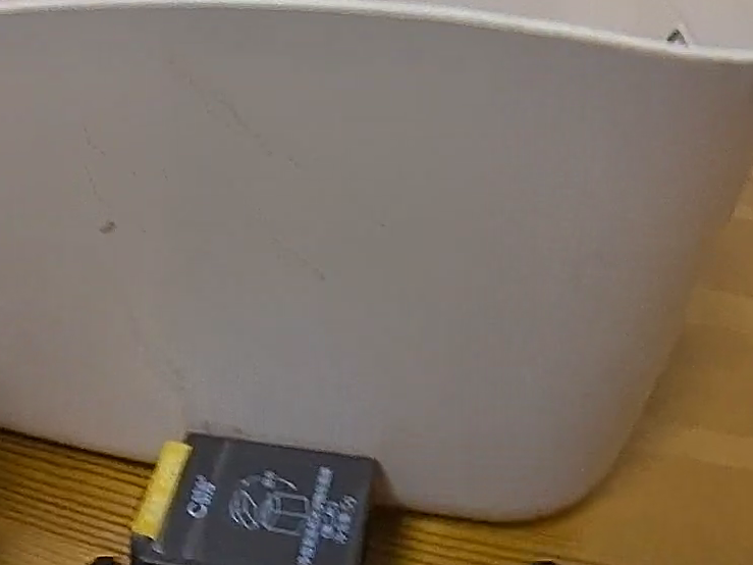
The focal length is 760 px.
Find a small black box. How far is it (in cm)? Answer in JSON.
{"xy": [248, 535], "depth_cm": 13.5}
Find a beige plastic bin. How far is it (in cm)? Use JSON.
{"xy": [343, 158], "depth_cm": 9.8}
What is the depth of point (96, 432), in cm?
16.2
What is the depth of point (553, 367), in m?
0.125
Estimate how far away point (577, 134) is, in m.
0.090
